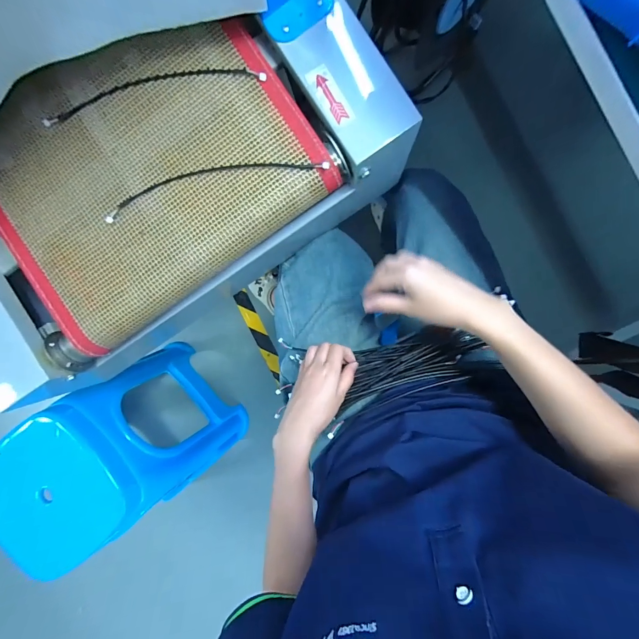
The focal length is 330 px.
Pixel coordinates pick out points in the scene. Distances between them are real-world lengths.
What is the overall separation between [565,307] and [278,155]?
36.19 inches

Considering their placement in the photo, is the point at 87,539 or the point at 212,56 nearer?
the point at 212,56

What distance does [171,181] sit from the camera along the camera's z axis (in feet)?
1.30

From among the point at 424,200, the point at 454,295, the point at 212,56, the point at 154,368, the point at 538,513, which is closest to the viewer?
the point at 538,513

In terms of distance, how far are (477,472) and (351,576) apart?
139 millimetres

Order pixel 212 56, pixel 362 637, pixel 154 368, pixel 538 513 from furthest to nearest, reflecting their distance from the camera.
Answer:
pixel 154 368
pixel 212 56
pixel 538 513
pixel 362 637

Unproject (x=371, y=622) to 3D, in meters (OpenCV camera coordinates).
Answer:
(0.034, 0.200, 0.216)

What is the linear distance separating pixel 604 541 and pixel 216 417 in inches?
32.92

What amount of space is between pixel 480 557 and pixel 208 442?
76.0 cm

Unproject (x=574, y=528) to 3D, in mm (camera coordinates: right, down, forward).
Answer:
(166, 136, 213)

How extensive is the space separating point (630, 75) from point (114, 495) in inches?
33.22

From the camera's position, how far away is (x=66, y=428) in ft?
2.00

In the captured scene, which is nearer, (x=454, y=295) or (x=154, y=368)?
(x=454, y=295)

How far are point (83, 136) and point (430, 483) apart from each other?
1.827 ft

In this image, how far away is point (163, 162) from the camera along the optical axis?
397mm

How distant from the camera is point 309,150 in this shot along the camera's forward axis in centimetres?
37.2

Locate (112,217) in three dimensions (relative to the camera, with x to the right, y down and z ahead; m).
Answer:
(-0.252, -0.123, 0.396)

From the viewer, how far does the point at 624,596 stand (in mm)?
172

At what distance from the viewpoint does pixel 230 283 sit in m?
0.96

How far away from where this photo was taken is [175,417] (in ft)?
3.35

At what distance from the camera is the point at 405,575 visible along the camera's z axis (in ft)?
0.77

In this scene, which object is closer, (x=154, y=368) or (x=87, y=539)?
(x=87, y=539)

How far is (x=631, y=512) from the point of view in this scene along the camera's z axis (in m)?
0.20
